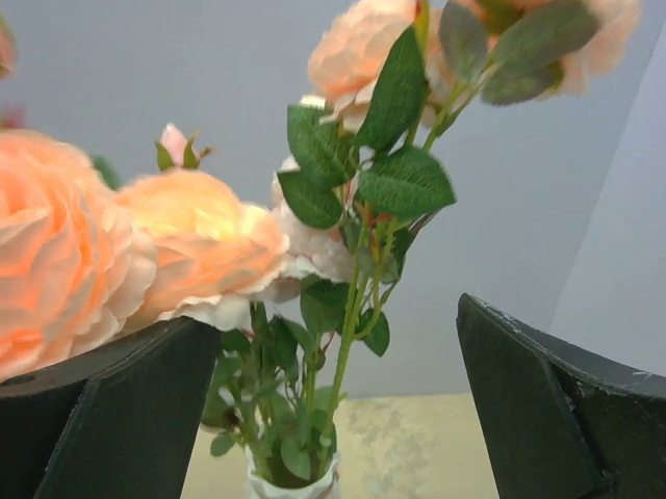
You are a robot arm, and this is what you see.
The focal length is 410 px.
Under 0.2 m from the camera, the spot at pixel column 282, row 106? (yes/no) no
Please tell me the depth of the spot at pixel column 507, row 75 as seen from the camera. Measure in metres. I'd say 0.163 m.
